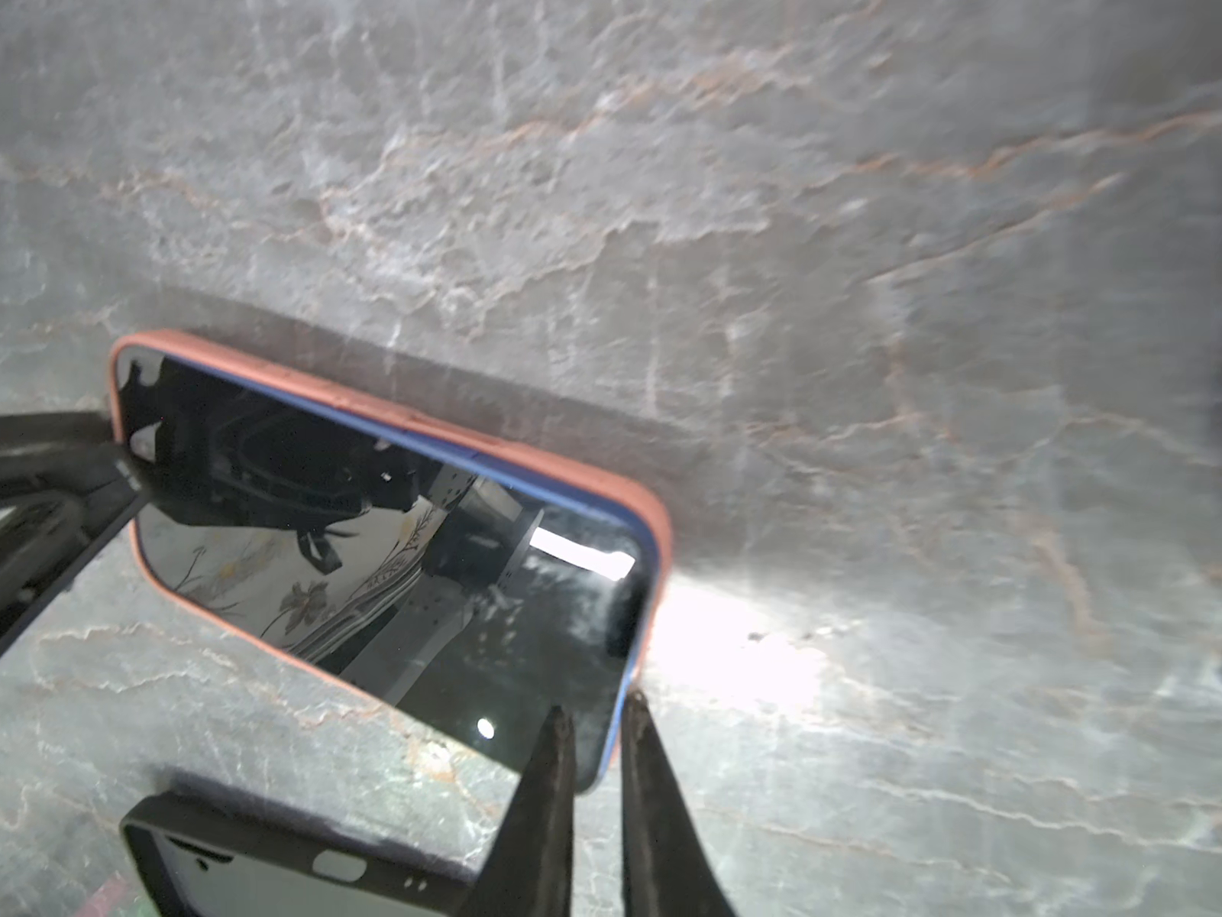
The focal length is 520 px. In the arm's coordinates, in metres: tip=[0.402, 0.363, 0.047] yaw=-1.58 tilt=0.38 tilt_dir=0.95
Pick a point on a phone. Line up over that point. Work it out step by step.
Phone: pixel (419, 555)
Where the gripper would land: (615, 667)
Offset right in the image ≈ -0.046 m
Offset up in the image ≈ 0.019 m
Image right, in the arm's axes = (cos(yaw), sin(yaw)) = (cos(-1.58), sin(-1.58)) = (-0.009, -1.000)
Image up, in the arm's axes = (-sin(yaw), cos(yaw)) = (1.000, -0.009)
Move = offset right * image right + offset up * image up = -0.046 * (-0.009, -1.000) + 0.019 * (1.000, -0.009) = (0.019, 0.046) m
Goal = tip + move = (0.402, 0.363) + (0.019, 0.046) = (0.421, 0.409) m
Distance to move = sqrt(0.019^2 + 0.046^2) = 0.050 m
Lined up already (within 0.02 m)? 0.050 >= 0.02, so no
